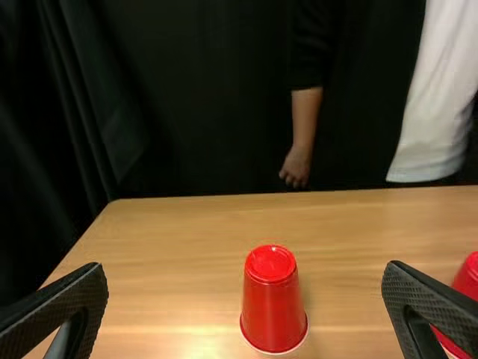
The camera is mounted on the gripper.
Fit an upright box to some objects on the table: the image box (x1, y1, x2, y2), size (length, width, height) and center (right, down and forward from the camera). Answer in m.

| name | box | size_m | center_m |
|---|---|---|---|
| red plastic cup | [240, 245, 308, 354] | [0.074, 0.073, 0.112] | [0.042, 0.157, 0.368] |

